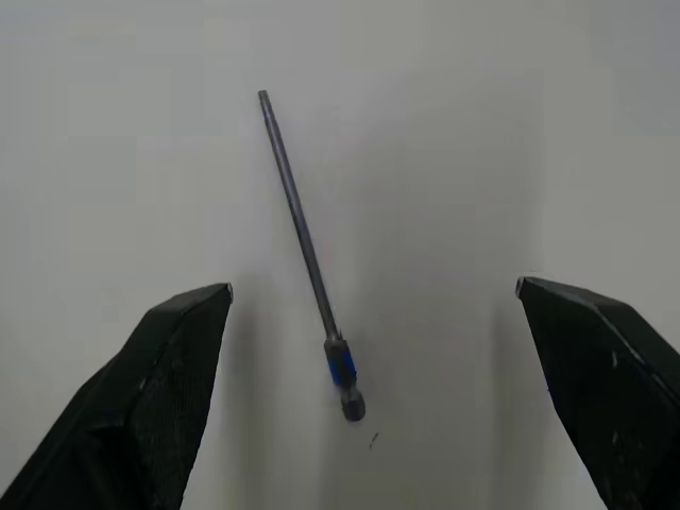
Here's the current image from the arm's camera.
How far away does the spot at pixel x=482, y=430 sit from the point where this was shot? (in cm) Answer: 11.8 cm
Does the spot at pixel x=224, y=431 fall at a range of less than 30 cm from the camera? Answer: Yep
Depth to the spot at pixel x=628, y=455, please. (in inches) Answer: 2.5 in
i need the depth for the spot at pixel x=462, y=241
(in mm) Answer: 122 mm
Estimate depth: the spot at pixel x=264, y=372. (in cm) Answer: 12.0 cm
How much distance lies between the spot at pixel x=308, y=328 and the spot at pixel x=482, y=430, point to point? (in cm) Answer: 5.7 cm
